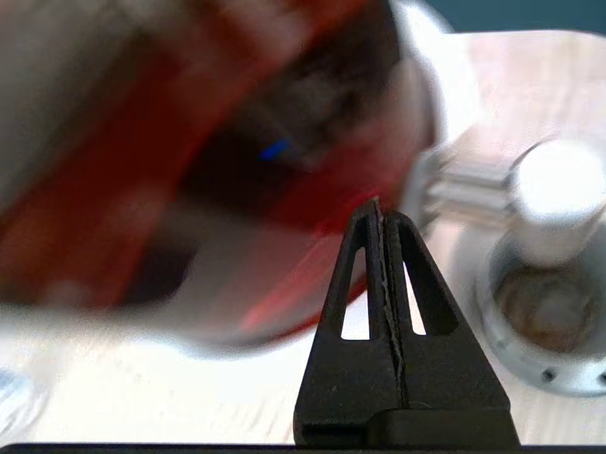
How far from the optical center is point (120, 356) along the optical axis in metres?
0.520

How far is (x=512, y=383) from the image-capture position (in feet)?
1.030

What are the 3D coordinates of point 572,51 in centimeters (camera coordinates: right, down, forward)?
(25.6, -16.7, 36.8)

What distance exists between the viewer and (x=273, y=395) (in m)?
0.410

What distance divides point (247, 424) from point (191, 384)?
0.275ft

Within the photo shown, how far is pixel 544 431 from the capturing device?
0.297 meters

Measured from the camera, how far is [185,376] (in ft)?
1.529

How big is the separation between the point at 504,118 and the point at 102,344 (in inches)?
21.23

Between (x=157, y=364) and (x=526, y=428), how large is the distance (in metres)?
0.390

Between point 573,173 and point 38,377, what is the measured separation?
66.7cm

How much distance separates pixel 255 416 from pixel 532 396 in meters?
0.257

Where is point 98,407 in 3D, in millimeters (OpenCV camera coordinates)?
(-245, 217, 511)

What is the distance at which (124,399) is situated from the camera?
1.629 feet

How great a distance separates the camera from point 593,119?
0.346 meters

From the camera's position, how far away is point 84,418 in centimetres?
51.6

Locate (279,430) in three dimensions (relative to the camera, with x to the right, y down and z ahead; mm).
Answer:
(-21, 197, 396)

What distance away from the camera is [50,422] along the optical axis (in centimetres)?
54.0

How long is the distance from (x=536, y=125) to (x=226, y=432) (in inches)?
16.85
